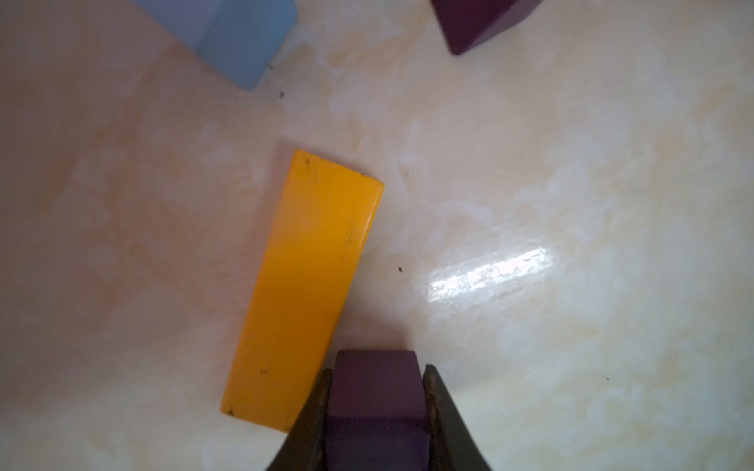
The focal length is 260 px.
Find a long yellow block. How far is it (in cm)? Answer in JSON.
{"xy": [331, 198], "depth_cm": 8.3}
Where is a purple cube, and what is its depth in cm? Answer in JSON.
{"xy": [378, 416], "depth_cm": 7.2}
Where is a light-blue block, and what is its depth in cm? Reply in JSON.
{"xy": [234, 31], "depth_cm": 7.0}
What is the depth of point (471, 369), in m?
0.111
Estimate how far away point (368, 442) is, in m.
0.073
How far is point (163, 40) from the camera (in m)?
0.086
